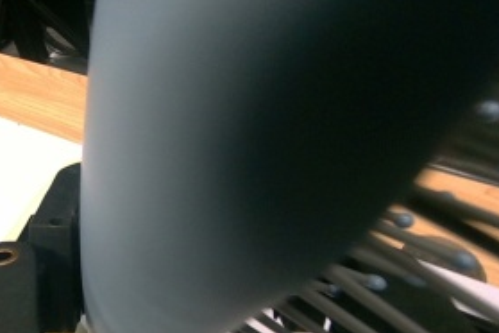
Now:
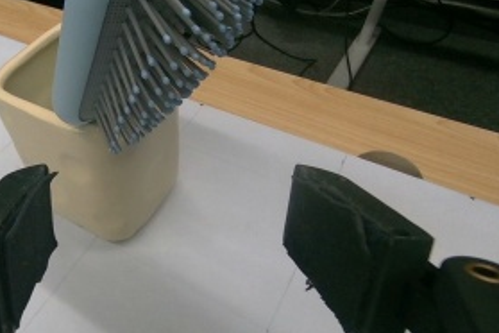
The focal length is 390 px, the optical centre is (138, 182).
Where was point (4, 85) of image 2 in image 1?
out of view
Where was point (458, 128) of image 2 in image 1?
out of view
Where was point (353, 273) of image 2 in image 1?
on the gripper
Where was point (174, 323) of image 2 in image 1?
out of view
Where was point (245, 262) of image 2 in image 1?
out of view
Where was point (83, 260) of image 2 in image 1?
out of view
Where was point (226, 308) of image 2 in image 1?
out of view
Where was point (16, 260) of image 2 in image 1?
on the gripper
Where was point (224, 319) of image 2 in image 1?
out of view
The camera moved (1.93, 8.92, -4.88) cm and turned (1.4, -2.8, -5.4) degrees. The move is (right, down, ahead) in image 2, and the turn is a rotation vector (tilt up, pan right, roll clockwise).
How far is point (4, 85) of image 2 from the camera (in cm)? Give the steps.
Same point in image 1: out of view, so can't triangulate
Estimated depth ≈ 20.5 cm
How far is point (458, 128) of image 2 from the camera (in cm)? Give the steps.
Same point in image 1: out of view, so can't triangulate
Estimated depth ≈ 31.9 cm
